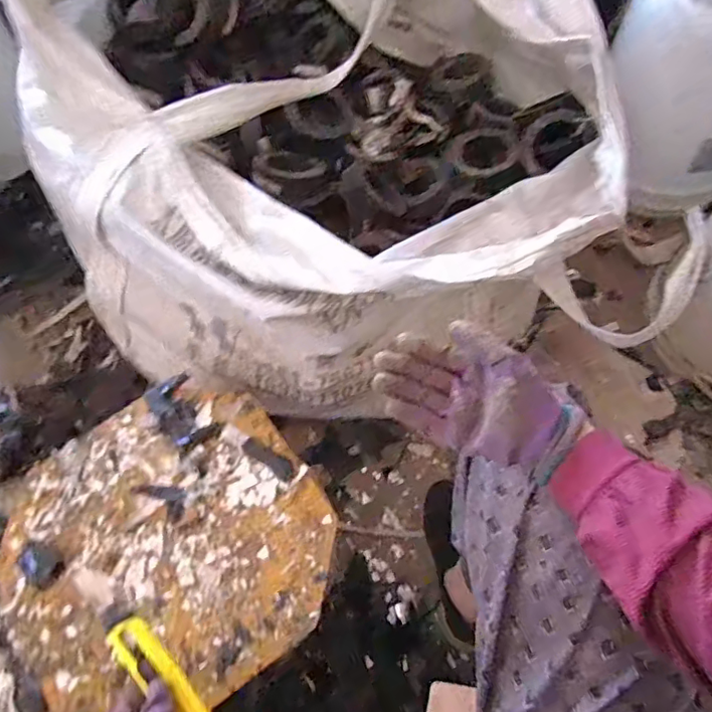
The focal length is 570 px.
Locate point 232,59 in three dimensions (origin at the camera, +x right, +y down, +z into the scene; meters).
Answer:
(-0.236, -0.567, 1.162)

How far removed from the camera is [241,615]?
2.039 feet

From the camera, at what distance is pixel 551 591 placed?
0.463 meters

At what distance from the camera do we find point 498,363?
1.490 ft

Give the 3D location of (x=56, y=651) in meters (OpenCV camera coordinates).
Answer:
(-0.334, 0.333, 0.628)

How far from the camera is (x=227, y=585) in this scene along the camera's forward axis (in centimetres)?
63.7

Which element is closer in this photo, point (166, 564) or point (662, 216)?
point (166, 564)

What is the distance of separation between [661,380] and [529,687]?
0.699 meters

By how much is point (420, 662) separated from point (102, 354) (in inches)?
30.47

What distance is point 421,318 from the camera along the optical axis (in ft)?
2.861

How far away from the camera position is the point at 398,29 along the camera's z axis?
3.757 feet

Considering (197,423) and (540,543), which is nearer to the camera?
(540,543)

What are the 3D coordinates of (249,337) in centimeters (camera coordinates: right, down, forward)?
(-14.7, -2.2, 80.7)

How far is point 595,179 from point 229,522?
2.214ft

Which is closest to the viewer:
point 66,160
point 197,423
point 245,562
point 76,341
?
point 245,562

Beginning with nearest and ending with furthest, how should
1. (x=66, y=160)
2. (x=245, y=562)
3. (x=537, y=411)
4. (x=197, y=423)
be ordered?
(x=537, y=411)
(x=245, y=562)
(x=197, y=423)
(x=66, y=160)

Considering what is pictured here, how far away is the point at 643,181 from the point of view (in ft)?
3.557

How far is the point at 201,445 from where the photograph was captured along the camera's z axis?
708 millimetres

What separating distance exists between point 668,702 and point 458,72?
41.99 inches

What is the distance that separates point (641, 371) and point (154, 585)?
0.836 metres

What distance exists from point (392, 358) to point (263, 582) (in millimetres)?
321

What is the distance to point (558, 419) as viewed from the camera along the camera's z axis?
17.74 inches

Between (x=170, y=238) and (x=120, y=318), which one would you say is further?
(x=120, y=318)
